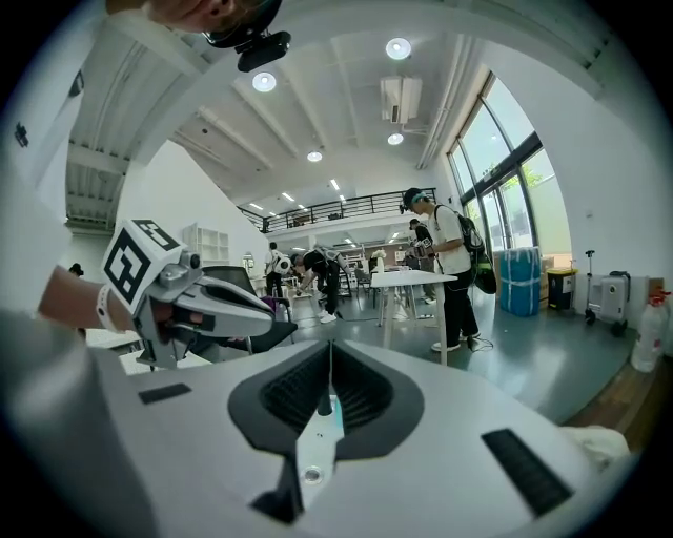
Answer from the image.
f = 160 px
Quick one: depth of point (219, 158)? 503 cm
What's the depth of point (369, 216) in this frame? 566 cm
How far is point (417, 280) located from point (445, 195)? 543 cm
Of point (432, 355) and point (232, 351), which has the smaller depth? Point (432, 355)
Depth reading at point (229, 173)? 620 cm
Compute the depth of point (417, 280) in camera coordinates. 101 cm
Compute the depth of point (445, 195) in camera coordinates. 460 cm
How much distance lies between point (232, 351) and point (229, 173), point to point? 813 cm
